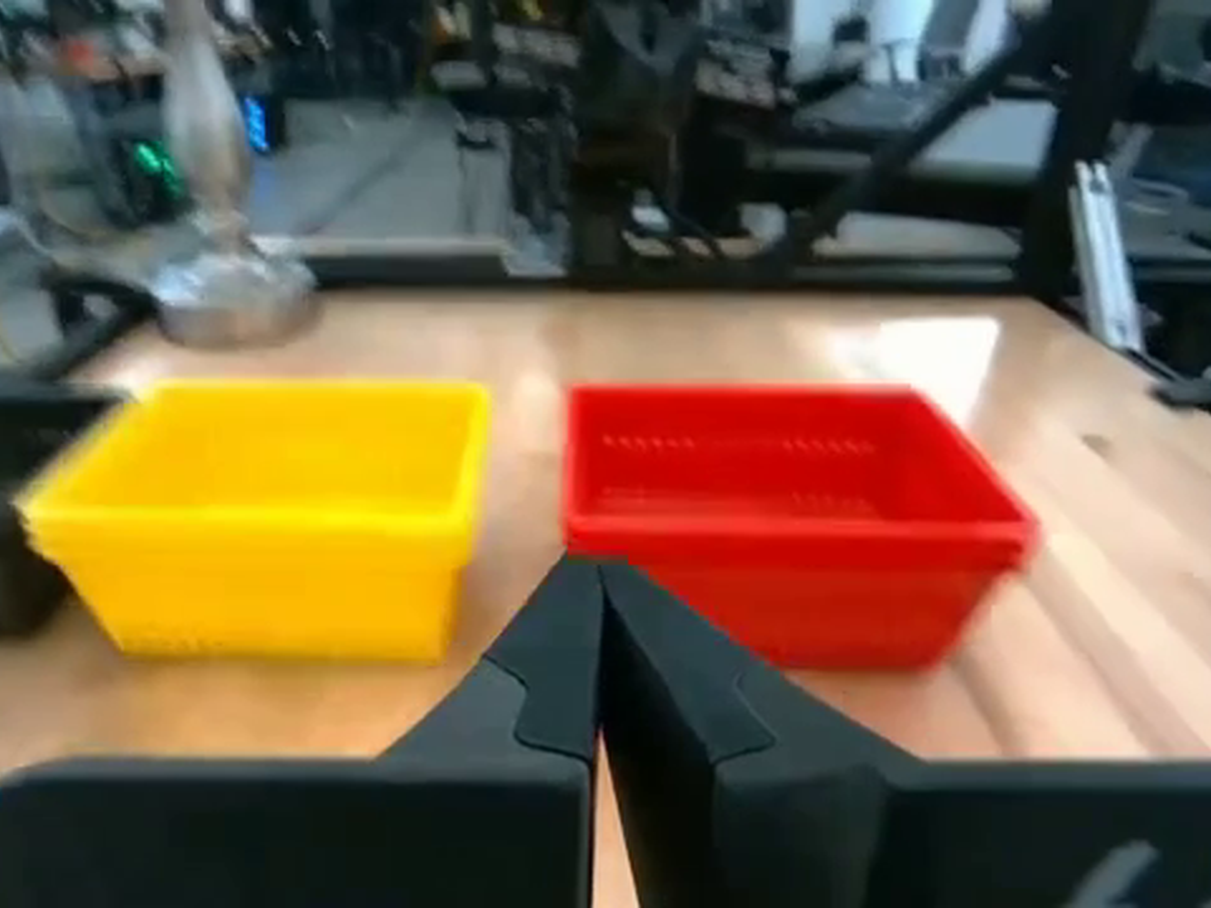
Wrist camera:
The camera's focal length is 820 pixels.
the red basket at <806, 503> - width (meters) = 0.15
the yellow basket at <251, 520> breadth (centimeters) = 15
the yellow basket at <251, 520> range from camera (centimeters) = 27
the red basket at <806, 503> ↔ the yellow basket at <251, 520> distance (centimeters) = 24
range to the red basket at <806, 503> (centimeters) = 36
